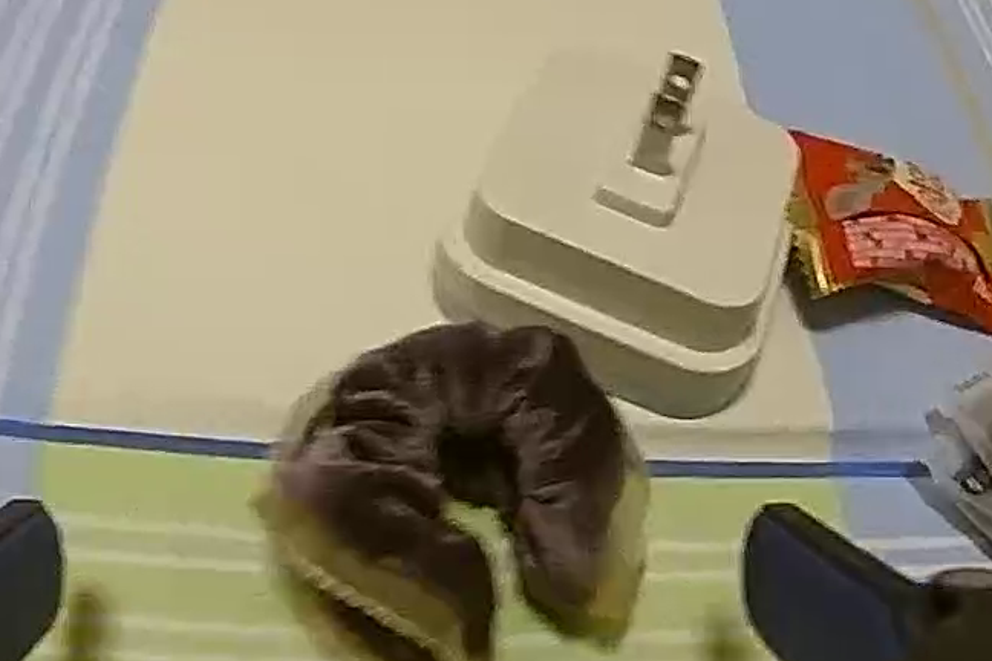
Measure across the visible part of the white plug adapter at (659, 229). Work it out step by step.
Real span ≈ 5.8 cm
Edge pixels: (490, 147), (779, 288)
Span in the image = √((779 − 490)² + (288 − 147)²) = 322 px
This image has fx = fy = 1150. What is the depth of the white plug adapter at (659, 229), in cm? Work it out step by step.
Distance from the camera = focal length × real span / span in the image = 1150 × 5.8 / 322 = 20.7 cm
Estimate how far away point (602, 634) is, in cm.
17.8
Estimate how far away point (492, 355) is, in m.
0.176
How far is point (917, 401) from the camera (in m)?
0.217
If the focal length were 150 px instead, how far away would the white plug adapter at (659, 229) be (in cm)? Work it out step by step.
Distance from the camera = focal length × real span / span in the image = 150 × 5.8 / 322 = 2.7 cm
